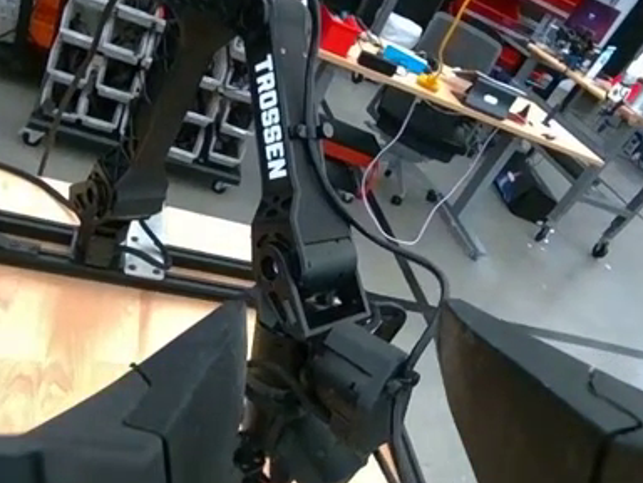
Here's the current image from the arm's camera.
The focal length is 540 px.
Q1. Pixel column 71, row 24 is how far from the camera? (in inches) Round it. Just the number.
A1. 81

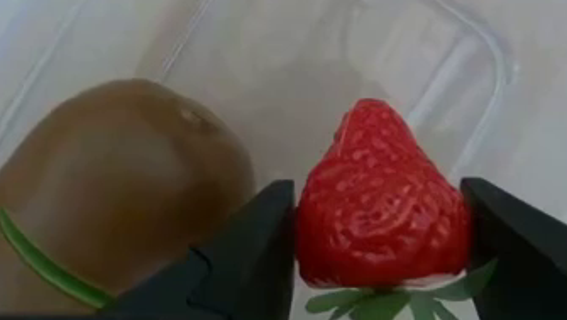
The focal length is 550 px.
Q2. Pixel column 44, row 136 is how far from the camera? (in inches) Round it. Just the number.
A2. 5

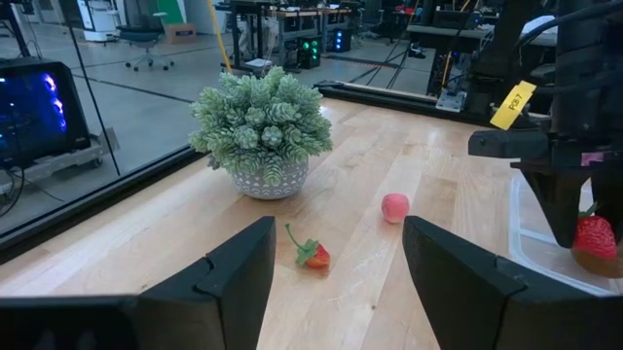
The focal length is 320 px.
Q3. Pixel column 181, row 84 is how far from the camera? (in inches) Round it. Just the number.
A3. 137

